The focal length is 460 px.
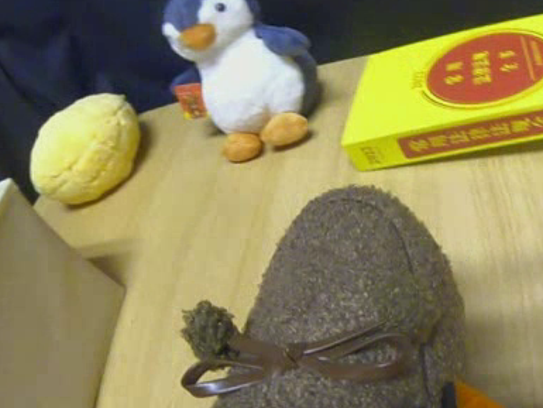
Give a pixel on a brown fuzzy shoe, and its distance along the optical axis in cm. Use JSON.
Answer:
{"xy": [350, 295], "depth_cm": 14.5}

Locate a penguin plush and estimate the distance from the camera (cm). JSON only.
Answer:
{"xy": [237, 62], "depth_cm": 46.5}

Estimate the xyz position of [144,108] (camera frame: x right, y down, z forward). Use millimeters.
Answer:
(-291, -230, 978)

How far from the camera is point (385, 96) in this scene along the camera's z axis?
42.0cm

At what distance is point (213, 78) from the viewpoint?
0.483 meters

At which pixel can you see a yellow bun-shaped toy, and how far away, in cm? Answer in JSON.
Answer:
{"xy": [85, 147], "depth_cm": 55.0}

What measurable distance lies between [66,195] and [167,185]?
5.97 inches

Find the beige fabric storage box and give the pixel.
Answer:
[4,345]

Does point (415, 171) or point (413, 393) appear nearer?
point (413, 393)

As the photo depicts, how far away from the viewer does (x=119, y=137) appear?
0.582m

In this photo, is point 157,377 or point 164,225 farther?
point 164,225

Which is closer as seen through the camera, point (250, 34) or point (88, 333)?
point (88, 333)

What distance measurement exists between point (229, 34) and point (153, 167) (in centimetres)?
23.6

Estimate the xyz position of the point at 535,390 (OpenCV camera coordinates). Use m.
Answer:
(0.142, 0.127, 0.215)

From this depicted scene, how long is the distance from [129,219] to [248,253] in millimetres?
202

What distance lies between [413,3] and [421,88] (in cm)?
26.4

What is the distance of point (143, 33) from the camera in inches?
31.24

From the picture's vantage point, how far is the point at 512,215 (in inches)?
12.14

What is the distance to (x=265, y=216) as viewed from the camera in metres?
0.437

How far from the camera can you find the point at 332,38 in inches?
26.21

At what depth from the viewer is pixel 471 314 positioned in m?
0.272

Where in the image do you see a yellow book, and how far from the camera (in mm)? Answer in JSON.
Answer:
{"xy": [491, 86], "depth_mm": 346}
